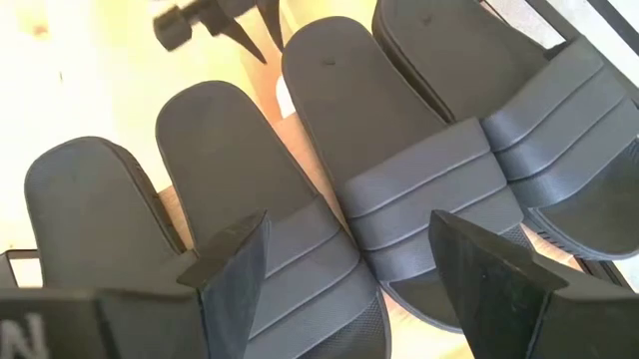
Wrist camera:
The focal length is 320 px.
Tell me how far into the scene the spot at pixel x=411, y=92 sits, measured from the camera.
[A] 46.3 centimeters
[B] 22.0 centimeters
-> [B]
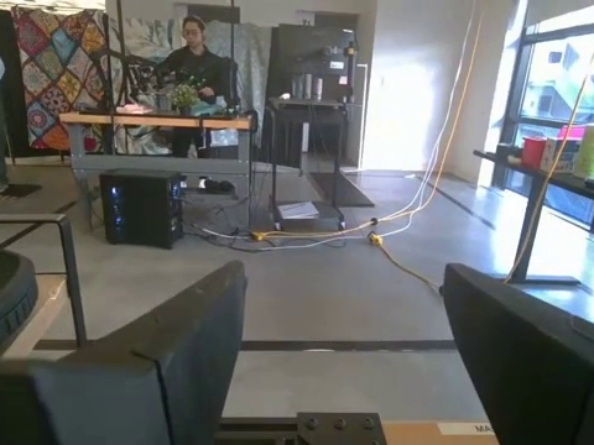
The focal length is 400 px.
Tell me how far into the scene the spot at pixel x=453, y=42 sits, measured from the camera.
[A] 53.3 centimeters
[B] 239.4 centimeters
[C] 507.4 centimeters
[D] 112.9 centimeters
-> [C]
